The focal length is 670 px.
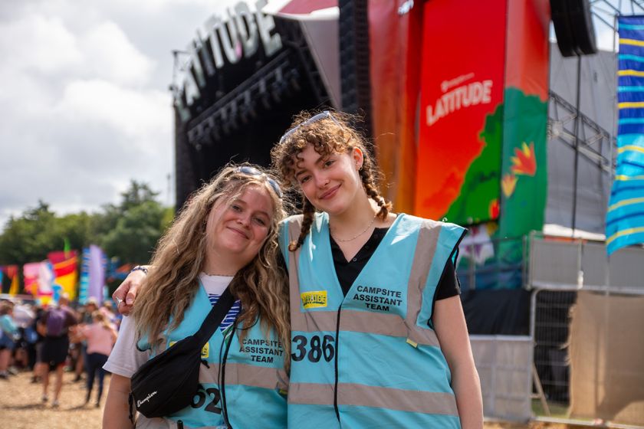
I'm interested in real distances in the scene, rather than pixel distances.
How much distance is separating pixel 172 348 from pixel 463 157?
9.55 metres

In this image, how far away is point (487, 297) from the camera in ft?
33.0

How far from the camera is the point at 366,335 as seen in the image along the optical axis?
2.13 meters

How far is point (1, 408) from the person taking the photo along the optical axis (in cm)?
970

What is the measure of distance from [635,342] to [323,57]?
8946 mm

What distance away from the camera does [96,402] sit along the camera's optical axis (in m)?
10.6

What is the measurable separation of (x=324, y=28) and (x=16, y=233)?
68.9 meters

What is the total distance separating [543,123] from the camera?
1048 centimetres

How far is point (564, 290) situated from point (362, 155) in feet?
23.7

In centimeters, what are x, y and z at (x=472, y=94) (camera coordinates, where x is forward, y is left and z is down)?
(1112, -250, -199)

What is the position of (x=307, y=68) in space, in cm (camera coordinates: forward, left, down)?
(1533, 32, -334)

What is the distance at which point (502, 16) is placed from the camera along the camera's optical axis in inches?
428

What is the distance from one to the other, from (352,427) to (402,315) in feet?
1.24

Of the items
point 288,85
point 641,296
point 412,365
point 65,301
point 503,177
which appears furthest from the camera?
point 288,85

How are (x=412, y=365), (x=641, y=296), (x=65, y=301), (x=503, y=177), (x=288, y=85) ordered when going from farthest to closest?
1. (x=288, y=85)
2. (x=65, y=301)
3. (x=503, y=177)
4. (x=641, y=296)
5. (x=412, y=365)

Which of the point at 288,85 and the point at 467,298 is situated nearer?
the point at 467,298

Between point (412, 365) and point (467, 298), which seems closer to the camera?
point (412, 365)

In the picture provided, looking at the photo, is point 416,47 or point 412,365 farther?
point 416,47

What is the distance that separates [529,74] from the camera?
34.5 feet

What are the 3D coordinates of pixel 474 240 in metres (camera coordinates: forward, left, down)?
(11.16, -2.55, 0.44)

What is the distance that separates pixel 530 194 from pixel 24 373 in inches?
532

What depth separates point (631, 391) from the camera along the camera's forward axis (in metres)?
8.53

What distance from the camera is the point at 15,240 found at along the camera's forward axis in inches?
2928
